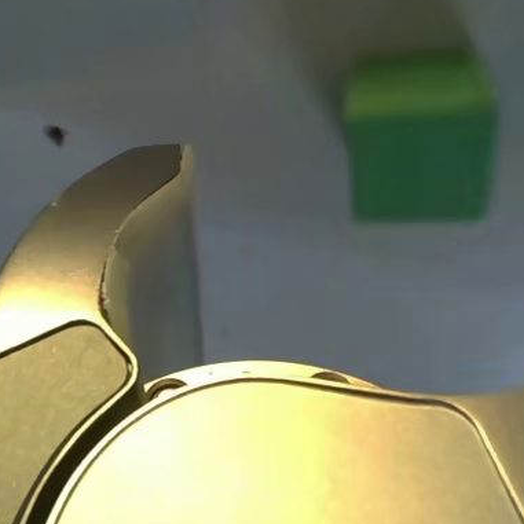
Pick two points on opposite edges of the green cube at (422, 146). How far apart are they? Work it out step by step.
Actual size ≈ 5.7 cm
Endpoints: (412, 52), (430, 220)
Size in pixels = √((430 - 412)² + (220 - 52)²) = 169 px
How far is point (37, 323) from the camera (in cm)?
7.5
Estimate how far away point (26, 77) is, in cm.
22.6
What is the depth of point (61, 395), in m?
0.066
